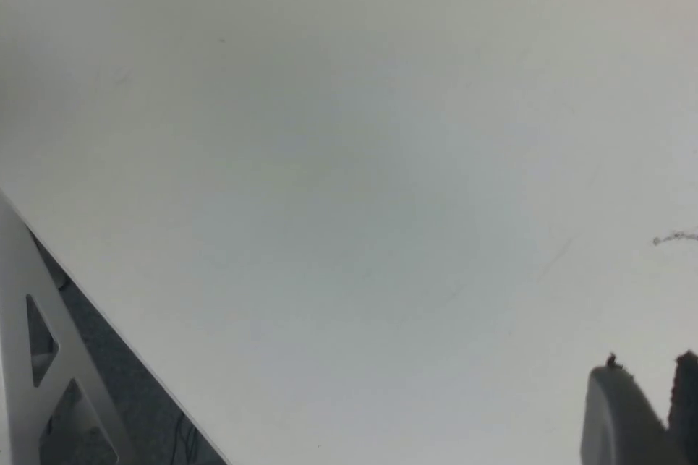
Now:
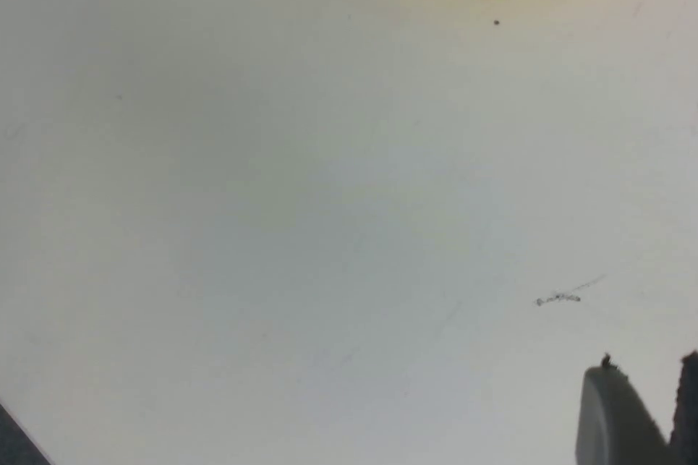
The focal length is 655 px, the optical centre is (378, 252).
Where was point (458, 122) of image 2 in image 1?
[566, 52]
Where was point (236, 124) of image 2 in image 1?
[332, 63]
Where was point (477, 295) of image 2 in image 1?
[586, 234]
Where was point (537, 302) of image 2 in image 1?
[654, 241]
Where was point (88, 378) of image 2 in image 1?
[196, 315]
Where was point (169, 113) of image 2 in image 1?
[265, 54]
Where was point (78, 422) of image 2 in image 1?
[188, 356]
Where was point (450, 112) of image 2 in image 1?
[558, 41]
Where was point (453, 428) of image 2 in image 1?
[560, 370]
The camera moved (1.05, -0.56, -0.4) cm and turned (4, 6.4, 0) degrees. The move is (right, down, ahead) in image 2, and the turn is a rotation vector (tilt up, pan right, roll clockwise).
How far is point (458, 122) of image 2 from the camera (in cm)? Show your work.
Match in image 1: (566, 52)
Lens distortion: small
With the camera's turn undone = (566, 52) rotated by (-4, -6.4, 0) degrees = (486, 105)
Disparity in x = 486 - 458 = 28 px
Pixels from centre = 486 - 378 = 108 px
Depth = (focal length × move right - pixels from centre × move ahead) / disparity = (655 × 1.05 - 108 × (-0.4)) / 28 = (687.75 - (-43.2)) / 28 = 730.95 / 28 = 26.1 cm
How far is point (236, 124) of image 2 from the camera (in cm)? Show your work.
Match in image 1: (332, 63)
Lens distortion: small
With the camera's turn undone = (332, 63) rotated by (-4, -6.4, 0) degrees = (259, 109)
Disparity in x = 259 - 236 = 23 px
Pixels from centre = 259 - 378 = -119 px
Depth = (focal length × move right - pixels from centre × move ahead) / disparity = (655 × 1.05 - (-119) × (-0.4)) / 23 = (687.75 - 47.6) / 23 = 640.15 / 23 = 27.8 cm
